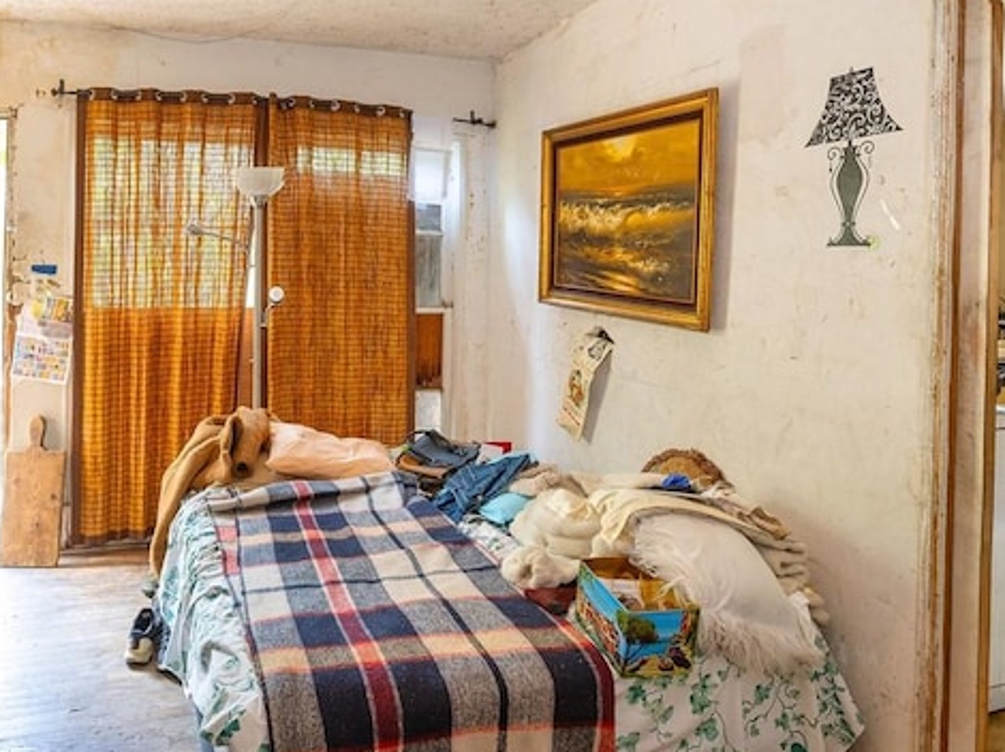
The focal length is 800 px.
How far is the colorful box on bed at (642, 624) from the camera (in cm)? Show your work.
Endpoints: (573, 616), (697, 616)
Actual size: about 26.8 cm
Apparent size = 697 - 573 = 124 px
Distance from the camera = focal length * actual size / apparent size = 800 * 26.8 / 124 = 172.9 cm
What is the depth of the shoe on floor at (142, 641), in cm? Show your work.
Endpoints: (151, 606), (137, 668)
Actual size: about 22.5 cm
Apparent size = sqrt((151 - 137)^2 + (668 - 606)^2) = 64 px
Distance from the camera = focal length * actual size / apparent size = 800 * 22.5 / 64 = 281.2 cm
